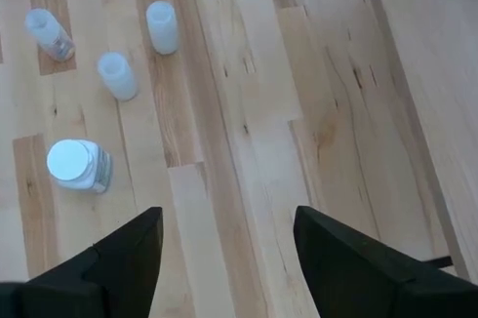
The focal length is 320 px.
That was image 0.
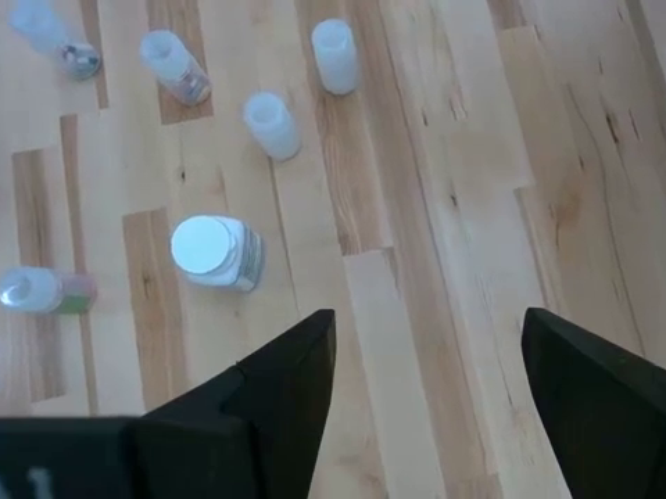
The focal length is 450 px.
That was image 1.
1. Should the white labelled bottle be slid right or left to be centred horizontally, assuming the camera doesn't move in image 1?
right
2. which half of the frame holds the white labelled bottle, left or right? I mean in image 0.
left
